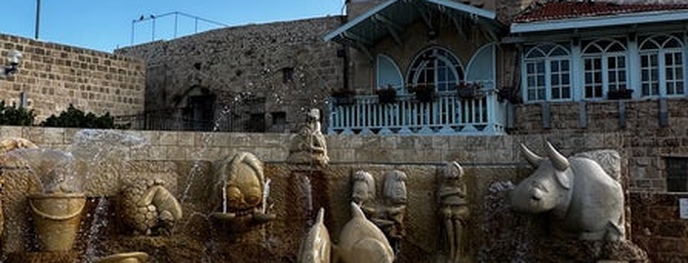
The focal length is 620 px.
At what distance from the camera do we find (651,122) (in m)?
13.6

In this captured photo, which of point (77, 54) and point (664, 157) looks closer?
point (664, 157)

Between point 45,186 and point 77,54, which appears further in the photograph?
point 77,54

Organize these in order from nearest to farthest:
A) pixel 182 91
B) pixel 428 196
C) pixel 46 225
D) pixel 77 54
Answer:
pixel 46 225 < pixel 428 196 < pixel 77 54 < pixel 182 91

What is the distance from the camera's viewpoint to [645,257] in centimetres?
585

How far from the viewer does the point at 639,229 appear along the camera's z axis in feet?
25.3

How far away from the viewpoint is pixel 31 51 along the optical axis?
1592 centimetres

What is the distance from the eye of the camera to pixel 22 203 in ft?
18.2

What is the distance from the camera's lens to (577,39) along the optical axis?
14.2 m

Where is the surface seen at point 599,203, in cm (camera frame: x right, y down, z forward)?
(234, 66, 590)

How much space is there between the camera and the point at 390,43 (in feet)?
54.3

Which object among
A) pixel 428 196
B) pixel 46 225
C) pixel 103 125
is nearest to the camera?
pixel 46 225

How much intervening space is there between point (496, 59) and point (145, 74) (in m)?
11.5

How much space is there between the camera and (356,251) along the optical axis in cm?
516

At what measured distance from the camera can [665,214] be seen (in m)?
7.59

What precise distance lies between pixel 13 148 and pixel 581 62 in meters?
12.0

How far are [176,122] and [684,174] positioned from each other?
47.3 ft

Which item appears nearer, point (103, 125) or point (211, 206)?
point (211, 206)

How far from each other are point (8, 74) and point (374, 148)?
1067cm

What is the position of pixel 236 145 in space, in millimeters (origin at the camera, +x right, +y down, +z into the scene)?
(-1725, 219, 9807)

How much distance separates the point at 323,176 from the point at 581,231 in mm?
2591

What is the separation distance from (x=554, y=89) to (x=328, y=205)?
9.35m

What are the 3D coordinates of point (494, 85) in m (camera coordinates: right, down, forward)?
(3.57, -1.11, 15.02)
